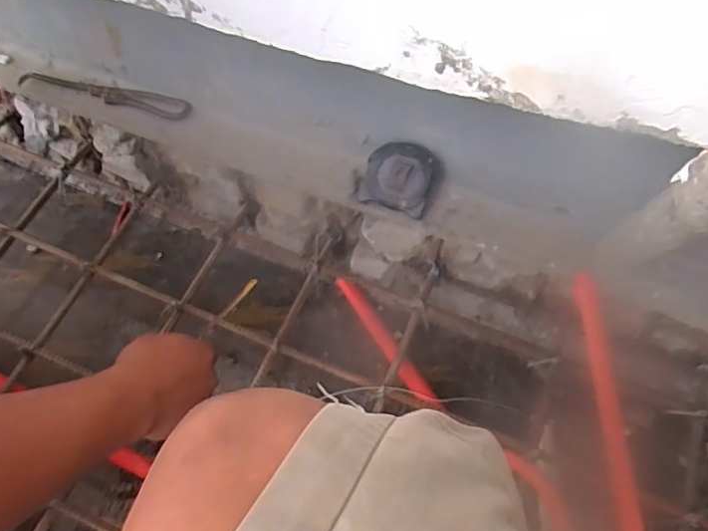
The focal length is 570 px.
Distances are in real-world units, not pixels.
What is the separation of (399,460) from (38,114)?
954mm

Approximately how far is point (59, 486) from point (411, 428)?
0.27 meters

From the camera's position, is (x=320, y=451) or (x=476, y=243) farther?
(x=476, y=243)

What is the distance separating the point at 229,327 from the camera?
29.72 inches

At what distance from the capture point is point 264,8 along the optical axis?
482 mm

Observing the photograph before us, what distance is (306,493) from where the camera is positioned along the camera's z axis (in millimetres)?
193

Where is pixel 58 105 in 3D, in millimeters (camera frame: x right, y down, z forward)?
(-470, -254, 885)

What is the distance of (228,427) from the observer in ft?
0.70

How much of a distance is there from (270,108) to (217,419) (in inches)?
23.64

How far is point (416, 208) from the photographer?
2.200ft

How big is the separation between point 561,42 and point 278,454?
35.7 cm

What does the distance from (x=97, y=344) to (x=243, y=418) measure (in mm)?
719

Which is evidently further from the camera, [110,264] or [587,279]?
[110,264]

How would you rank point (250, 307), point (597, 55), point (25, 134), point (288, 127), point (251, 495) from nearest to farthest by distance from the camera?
1. point (251, 495)
2. point (597, 55)
3. point (288, 127)
4. point (250, 307)
5. point (25, 134)

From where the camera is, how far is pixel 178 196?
98.8 centimetres

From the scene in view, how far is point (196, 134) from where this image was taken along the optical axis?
817 mm

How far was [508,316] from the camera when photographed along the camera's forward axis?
0.87 metres

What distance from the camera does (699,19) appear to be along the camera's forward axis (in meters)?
0.38

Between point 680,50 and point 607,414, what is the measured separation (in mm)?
362

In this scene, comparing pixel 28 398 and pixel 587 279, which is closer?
pixel 28 398

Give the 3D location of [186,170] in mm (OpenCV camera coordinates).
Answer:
(-273, -154, 917)

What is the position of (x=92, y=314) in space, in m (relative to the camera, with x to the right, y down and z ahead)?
(-0.400, 0.075, 0.841)

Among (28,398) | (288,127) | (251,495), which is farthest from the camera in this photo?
(288,127)
